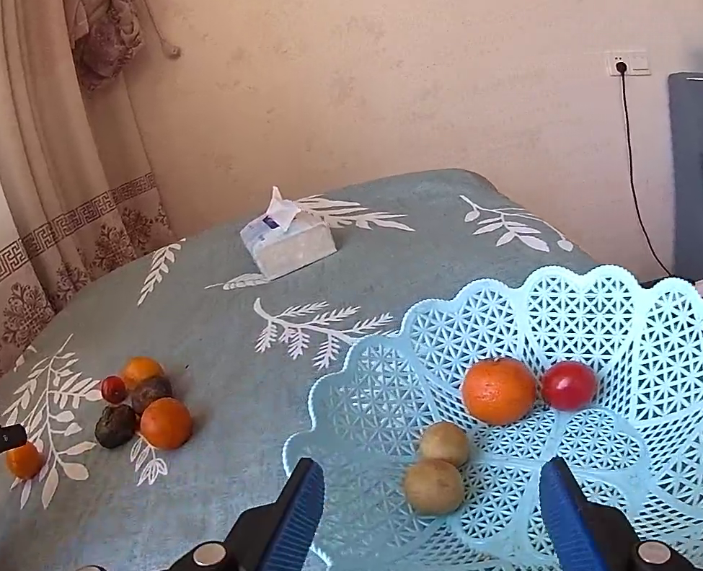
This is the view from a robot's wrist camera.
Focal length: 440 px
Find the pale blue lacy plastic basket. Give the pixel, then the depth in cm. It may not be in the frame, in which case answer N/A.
x=684, y=460, 14.1 cm

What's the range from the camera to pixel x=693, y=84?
110.0 cm.

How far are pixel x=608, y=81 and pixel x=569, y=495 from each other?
157.7 cm.

